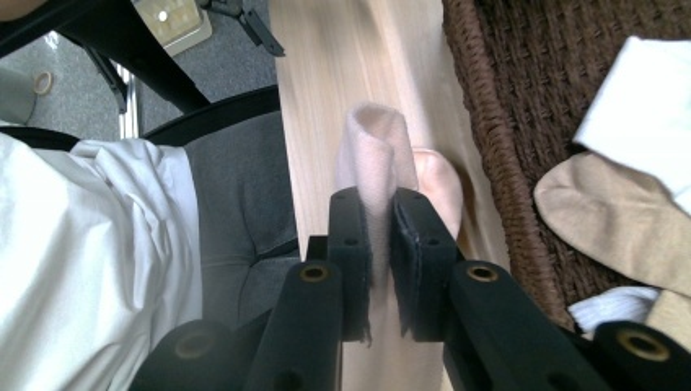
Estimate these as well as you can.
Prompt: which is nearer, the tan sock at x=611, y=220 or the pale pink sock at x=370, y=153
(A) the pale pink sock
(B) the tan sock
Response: (A) the pale pink sock

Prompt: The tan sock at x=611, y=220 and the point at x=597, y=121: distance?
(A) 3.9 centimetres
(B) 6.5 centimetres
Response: (B) 6.5 centimetres

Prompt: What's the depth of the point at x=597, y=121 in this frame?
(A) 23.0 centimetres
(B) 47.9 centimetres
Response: (A) 23.0 centimetres

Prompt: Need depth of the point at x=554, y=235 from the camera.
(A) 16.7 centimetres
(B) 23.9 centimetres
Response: (B) 23.9 centimetres

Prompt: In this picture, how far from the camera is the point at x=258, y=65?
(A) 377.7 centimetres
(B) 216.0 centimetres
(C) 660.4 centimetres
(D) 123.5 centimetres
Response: (D) 123.5 centimetres

